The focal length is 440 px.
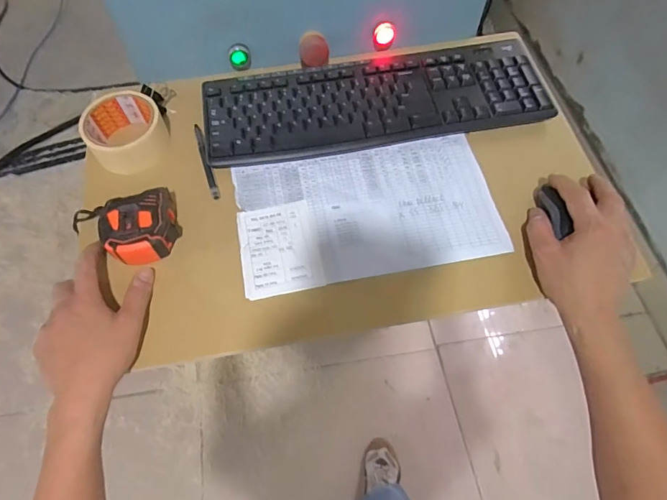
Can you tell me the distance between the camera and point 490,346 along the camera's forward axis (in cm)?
149.5

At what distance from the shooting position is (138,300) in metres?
0.433

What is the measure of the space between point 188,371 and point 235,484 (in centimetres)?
38.4

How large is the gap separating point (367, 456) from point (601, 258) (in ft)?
3.564

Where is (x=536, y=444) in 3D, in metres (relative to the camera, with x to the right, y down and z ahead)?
(0.616, 0.594, 1.386)

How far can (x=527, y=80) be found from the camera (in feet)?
1.889

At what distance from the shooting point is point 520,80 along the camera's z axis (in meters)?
0.576

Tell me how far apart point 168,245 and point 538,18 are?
1948 mm

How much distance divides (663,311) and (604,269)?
4.285 feet

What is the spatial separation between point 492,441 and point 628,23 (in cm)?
138.5

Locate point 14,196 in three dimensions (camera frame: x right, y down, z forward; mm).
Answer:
(-1347, -225, 1781)

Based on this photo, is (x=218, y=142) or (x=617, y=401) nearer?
(x=617, y=401)

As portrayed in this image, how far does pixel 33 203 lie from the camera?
1.794m

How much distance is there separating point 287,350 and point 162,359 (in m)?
1.078

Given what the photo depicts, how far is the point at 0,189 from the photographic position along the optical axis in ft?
5.850

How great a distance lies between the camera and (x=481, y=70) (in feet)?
1.917

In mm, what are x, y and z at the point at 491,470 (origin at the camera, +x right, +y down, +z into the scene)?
(471, 665, 1358)

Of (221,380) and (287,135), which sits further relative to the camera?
(221,380)

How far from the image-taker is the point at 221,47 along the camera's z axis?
0.577m

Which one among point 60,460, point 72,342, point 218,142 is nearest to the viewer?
point 60,460

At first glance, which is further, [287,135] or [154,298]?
[287,135]

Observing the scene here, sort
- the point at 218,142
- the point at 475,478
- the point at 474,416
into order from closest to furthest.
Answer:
the point at 218,142 → the point at 475,478 → the point at 474,416

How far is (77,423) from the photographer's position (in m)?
0.357
